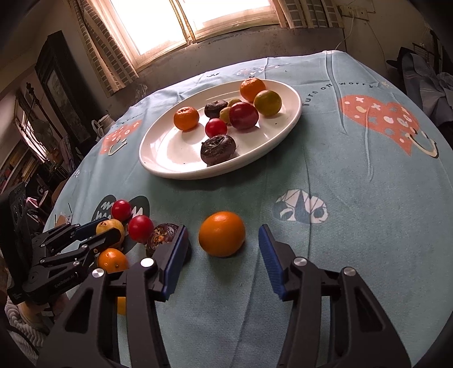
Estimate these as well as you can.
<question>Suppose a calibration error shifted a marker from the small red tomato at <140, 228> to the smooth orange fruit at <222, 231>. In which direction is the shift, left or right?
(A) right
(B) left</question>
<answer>A</answer>
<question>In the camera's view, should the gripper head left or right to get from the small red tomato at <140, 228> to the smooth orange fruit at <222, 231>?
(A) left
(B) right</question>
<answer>B</answer>
